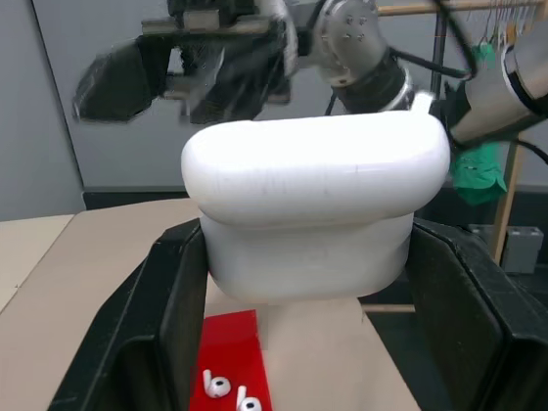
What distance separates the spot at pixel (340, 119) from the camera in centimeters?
7.7 cm

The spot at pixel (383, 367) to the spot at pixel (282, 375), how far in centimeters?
8.0 cm

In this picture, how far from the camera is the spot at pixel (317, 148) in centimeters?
7.3 cm

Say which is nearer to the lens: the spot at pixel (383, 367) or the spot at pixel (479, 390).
the spot at pixel (479, 390)

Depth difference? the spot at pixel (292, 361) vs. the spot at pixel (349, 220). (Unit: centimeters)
23.8 cm

